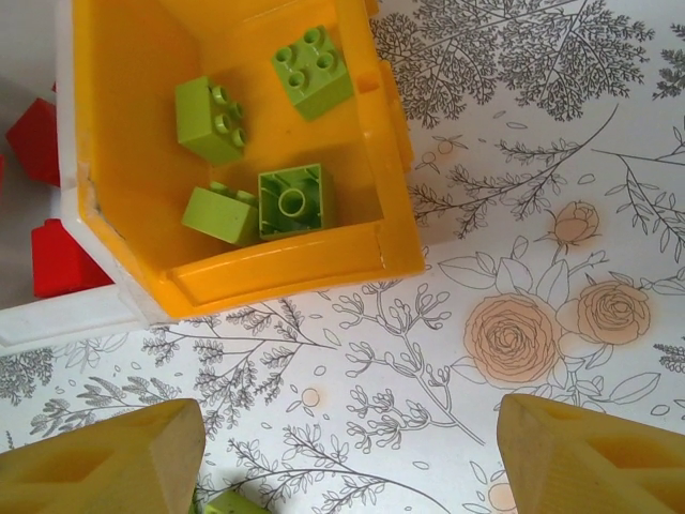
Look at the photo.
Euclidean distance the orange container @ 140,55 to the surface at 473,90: 161 millimeters
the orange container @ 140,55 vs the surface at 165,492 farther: the orange container @ 140,55
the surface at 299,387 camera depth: 205 millimeters
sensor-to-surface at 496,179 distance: 191 millimeters
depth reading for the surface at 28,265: 249 millimeters
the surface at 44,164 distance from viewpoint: 238 millimeters
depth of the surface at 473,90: 200 millimeters
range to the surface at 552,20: 194 millimeters
